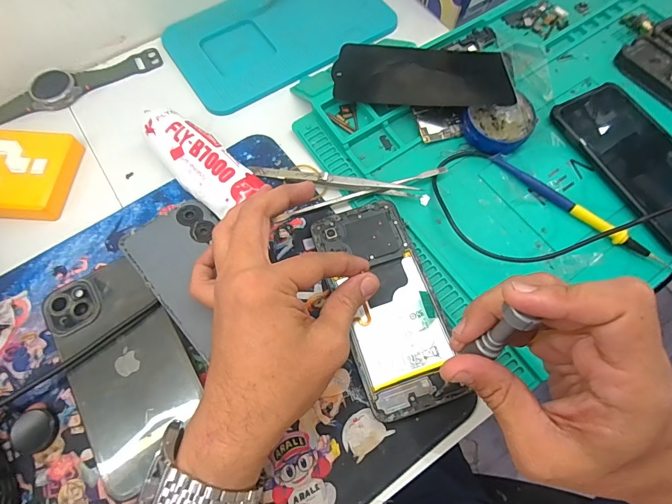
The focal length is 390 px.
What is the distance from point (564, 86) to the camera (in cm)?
39.1

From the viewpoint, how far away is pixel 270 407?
0.208 metres

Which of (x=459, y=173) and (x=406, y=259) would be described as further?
(x=459, y=173)

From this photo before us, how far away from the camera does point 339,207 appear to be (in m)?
0.343

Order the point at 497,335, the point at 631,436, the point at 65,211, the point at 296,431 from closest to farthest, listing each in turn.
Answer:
the point at 631,436 → the point at 497,335 → the point at 296,431 → the point at 65,211

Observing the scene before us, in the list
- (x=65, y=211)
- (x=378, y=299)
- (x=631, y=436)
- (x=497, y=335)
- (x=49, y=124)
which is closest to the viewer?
(x=631, y=436)

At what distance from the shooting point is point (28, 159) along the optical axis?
1.115ft

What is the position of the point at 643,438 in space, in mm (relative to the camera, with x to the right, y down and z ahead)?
(132, 80, 168)

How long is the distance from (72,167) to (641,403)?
438 mm

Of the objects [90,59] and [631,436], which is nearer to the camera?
[631,436]

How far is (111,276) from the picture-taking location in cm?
30.4

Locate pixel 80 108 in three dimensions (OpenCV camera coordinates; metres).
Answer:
(-0.257, -0.145, 0.394)

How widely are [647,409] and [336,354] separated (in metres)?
0.146

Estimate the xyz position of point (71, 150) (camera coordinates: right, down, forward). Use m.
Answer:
(-0.242, -0.093, 0.357)

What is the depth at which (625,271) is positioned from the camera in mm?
320

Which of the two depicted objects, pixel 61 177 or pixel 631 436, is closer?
pixel 631 436

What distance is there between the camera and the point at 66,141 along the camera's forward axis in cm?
35.5

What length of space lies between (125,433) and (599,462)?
0.278 metres

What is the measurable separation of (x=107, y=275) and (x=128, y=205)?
7.3 centimetres

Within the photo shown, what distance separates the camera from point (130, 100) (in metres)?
0.401

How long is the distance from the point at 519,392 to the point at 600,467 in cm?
4.4

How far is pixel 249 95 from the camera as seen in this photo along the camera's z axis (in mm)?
392

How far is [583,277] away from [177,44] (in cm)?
45.4
